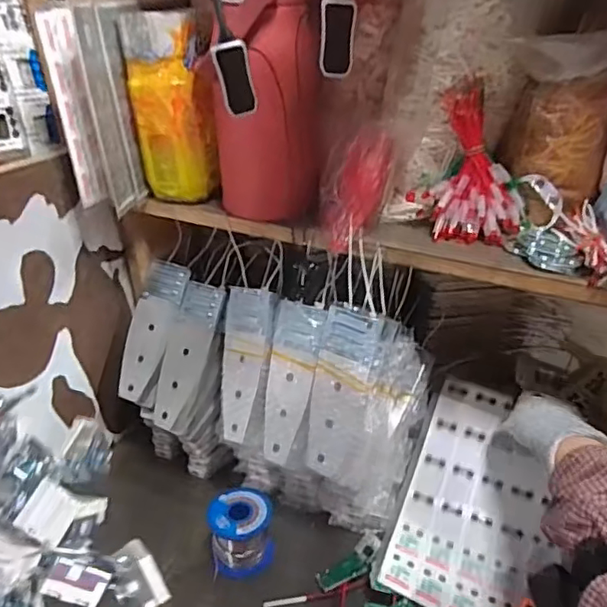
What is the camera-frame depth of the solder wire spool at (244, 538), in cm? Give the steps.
Opposite edges: (240, 488), (240, 578)
Actual span parallel to the image plane ≈ 9.1 cm
Apparent span = 578 - 488 = 90 px
Focal length ≈ 570 px
Depth = focal length × actual span / apparent span = 570 × 9.1 / 90 = 57.6 cm
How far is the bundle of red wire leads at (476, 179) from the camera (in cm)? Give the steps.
Opposite edges: (473, 78), (488, 244)
Actual span parallel to the image plane ≈ 14.3 cm
Apparent span = √((488 - 473)² + (244 - 78)²) = 167 px
Depth = focal length × actual span / apparent span = 570 × 14.3 / 167 = 48.8 cm
